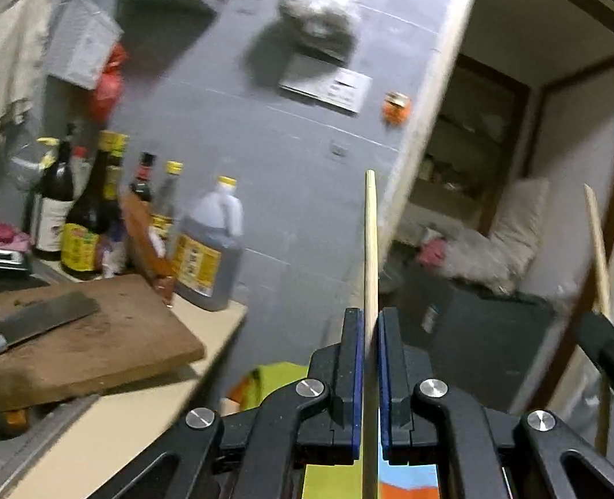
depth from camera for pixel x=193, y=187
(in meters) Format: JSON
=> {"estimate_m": 0.735}
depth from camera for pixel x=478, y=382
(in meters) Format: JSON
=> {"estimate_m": 1.162}
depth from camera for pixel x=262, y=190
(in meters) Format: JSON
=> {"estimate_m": 0.727}
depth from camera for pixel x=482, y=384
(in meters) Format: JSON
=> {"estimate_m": 1.164}
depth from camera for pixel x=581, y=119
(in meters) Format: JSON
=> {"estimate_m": 1.208}
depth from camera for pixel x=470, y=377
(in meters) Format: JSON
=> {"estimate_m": 1.156}
